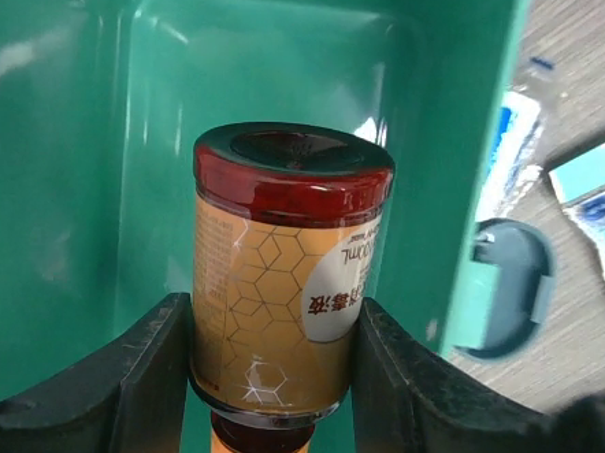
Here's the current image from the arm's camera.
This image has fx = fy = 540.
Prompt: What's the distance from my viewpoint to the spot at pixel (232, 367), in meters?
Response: Close to 0.122 meters.

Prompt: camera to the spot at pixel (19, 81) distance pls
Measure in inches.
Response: Close to 6.8 inches.

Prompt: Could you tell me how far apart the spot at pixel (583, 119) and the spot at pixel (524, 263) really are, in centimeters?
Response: Close to 13.5 centimeters.

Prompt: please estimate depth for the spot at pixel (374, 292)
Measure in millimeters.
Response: It's 289 millimeters away.

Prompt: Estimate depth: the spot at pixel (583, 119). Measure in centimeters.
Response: The camera is 26.7 centimeters from the spot at pixel (583, 119).

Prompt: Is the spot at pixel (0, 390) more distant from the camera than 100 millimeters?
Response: Yep.

